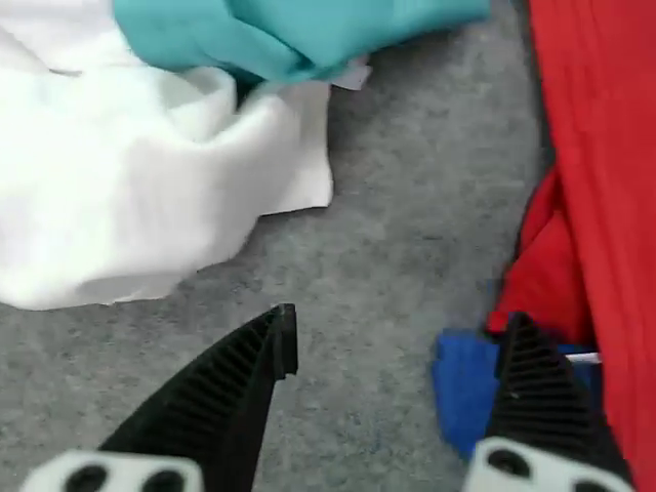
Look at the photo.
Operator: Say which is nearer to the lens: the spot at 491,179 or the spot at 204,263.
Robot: The spot at 204,263.
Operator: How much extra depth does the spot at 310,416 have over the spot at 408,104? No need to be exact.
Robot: 0.03 metres.
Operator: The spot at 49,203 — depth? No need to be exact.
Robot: 0.13 metres.
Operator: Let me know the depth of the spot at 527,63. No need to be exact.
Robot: 0.21 metres.
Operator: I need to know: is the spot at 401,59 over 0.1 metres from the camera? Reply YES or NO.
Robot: YES.
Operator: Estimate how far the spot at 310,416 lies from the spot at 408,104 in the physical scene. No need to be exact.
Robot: 0.16 metres.
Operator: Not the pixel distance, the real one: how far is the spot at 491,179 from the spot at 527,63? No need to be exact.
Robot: 0.05 metres.
